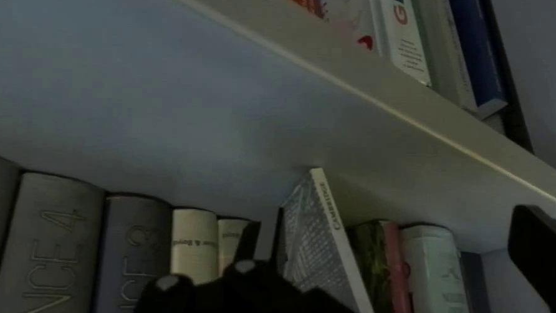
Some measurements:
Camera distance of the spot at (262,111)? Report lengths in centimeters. 15.7 centimeters
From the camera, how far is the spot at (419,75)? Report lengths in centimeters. 32.0 centimeters
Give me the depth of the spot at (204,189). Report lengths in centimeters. 22.1 centimeters
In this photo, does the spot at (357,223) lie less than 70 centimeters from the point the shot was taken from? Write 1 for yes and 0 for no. 1
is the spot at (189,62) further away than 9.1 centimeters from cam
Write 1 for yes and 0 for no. 1
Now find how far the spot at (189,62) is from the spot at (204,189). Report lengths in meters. 0.098 meters
